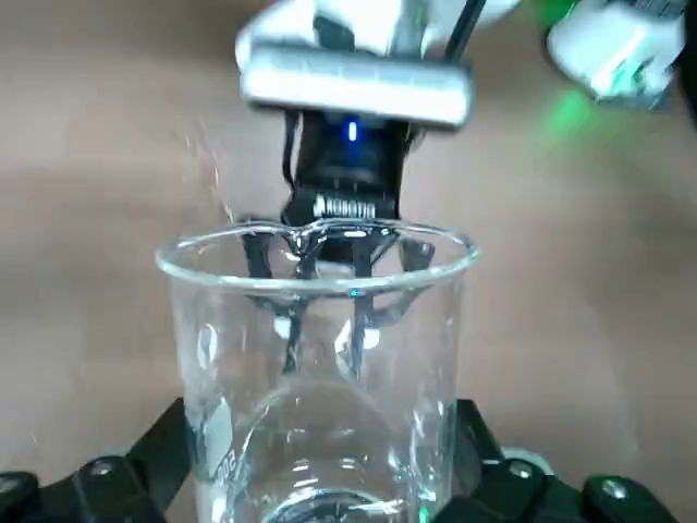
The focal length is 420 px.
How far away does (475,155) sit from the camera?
0.58 m

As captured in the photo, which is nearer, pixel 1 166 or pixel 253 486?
pixel 253 486

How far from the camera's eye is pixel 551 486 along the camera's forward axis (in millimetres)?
95

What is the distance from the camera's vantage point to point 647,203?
0.62 m

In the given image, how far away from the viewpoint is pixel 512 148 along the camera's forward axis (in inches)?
23.62

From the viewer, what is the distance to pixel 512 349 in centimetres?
47.9

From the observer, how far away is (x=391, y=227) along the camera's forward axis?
0.22 meters

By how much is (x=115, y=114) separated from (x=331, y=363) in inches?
17.44

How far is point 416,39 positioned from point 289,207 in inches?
4.34

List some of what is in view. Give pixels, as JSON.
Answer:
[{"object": "beaker", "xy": [315, 359]}]

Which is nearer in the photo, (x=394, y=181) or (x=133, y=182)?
(x=394, y=181)

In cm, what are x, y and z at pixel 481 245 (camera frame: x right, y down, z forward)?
(16.3, -2.7, 52.5)

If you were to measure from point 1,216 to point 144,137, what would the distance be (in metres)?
0.16

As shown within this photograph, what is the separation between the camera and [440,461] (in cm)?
23.8

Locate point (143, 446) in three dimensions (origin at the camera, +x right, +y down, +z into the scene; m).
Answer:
(-0.054, 0.046, 0.109)

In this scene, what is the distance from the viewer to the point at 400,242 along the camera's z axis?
0.27 m

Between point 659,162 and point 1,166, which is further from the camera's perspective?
point 659,162

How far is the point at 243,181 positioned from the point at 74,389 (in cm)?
26.5
